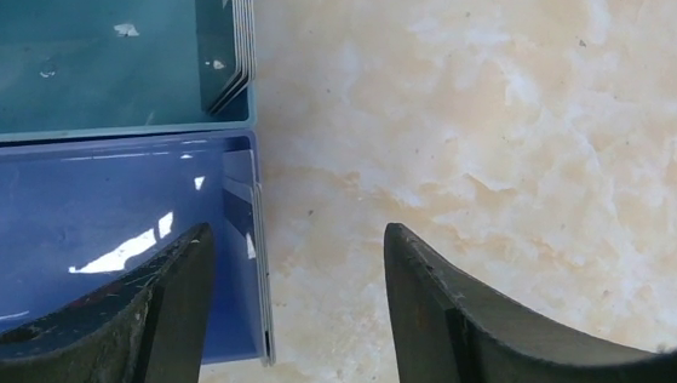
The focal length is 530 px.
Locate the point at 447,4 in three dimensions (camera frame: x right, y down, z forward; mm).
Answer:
(53, -92, 255)

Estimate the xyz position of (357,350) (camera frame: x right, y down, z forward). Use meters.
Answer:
(0.009, 0.075, 0.252)

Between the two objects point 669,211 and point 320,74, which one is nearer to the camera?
point 320,74

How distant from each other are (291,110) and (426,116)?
6.6cm

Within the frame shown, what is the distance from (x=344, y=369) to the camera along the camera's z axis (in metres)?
0.251

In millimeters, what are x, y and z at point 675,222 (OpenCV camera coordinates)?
(177, 16, 284)

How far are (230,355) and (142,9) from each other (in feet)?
0.499

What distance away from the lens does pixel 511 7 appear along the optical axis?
0.262 m

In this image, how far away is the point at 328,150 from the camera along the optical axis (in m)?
0.246

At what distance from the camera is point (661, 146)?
0.281 meters

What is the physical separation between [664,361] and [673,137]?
0.289m

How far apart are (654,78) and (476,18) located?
10.4 cm

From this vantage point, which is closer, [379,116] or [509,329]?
[509,329]

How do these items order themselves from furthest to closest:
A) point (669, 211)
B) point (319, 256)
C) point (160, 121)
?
point (669, 211) > point (319, 256) > point (160, 121)

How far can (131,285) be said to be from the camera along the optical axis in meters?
0.095

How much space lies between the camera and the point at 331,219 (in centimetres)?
24.7

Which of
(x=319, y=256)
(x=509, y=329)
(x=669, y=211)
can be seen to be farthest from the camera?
(x=669, y=211)

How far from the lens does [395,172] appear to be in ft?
0.829

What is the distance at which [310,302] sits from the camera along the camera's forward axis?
246mm

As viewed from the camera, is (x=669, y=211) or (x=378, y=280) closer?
(x=378, y=280)

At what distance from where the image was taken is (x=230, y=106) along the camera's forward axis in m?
0.192

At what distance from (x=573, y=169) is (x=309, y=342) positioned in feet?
0.518

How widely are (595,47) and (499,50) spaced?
54 mm
